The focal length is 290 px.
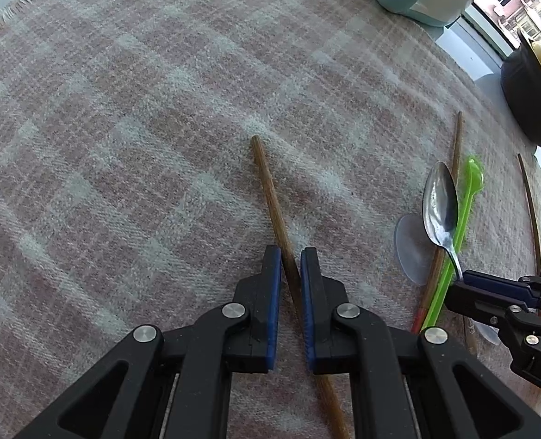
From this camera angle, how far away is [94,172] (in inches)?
4.51

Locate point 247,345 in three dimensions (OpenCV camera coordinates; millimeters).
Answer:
(-7, 35, 74)

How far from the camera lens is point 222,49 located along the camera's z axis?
147mm

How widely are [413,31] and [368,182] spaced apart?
0.195 meters

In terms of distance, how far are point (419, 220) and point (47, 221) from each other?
0.203 meters

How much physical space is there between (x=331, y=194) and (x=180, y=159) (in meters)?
0.078

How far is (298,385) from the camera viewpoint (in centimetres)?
12.1

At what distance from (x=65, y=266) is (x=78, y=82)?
0.321 feet

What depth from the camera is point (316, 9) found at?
0.178m

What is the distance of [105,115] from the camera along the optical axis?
0.121 metres

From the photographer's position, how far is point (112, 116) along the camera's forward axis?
122 mm

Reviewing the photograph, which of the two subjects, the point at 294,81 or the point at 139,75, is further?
the point at 294,81

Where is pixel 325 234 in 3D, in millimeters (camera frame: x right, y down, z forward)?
(27, 8, 141)

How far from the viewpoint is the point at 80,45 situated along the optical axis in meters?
0.121

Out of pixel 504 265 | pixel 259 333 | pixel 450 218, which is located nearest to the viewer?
pixel 259 333

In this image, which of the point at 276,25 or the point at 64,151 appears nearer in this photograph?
the point at 64,151

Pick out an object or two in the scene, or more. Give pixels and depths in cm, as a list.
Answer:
- red-tipped wooden chopstick (275, 206): 13.5 cm
- metal spoon (439, 206): 14.8 cm
- plaid cloth (101, 99): 12.2 cm

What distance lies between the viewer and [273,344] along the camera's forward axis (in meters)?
0.076
